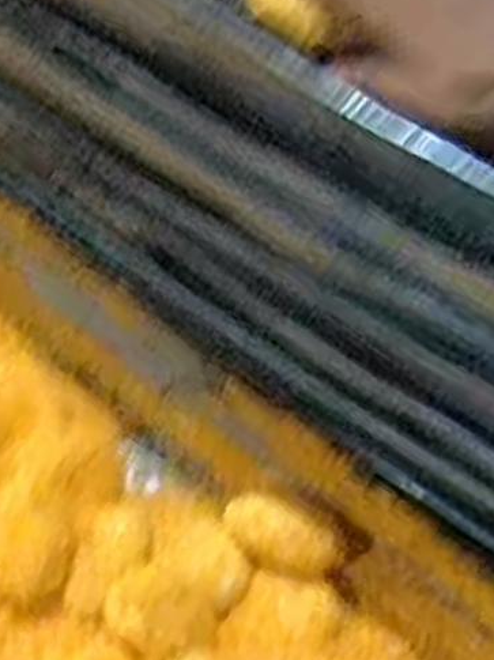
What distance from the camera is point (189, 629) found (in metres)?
0.51

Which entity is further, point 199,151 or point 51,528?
point 51,528

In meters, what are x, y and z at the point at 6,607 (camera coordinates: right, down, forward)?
(-0.121, 0.139, 0.505)

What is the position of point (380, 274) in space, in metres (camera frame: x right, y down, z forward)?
(0.056, -0.023, 0.447)

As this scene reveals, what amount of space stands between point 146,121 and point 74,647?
0.834ft

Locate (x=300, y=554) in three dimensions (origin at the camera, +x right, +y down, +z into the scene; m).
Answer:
(0.028, 0.118, 0.539)

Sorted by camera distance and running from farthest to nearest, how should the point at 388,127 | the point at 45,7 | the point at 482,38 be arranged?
the point at 45,7, the point at 482,38, the point at 388,127

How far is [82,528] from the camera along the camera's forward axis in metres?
0.54

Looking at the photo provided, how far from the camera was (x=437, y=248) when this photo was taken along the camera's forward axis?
41.3cm

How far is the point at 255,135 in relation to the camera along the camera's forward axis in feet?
1.46

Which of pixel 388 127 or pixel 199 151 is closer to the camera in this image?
pixel 388 127

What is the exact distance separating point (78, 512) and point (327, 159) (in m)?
0.24

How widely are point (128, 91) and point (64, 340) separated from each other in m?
0.20

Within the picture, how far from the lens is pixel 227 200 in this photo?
482 mm

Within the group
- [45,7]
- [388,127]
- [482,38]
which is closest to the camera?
[388,127]

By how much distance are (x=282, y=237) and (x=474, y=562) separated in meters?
0.20

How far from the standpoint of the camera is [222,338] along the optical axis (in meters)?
0.57

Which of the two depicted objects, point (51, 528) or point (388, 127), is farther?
point (51, 528)

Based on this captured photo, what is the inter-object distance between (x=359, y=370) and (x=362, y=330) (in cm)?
3.4

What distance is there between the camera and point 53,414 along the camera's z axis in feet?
1.96

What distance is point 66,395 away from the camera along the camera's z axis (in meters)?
0.62

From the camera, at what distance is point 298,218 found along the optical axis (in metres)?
0.46

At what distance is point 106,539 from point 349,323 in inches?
6.70
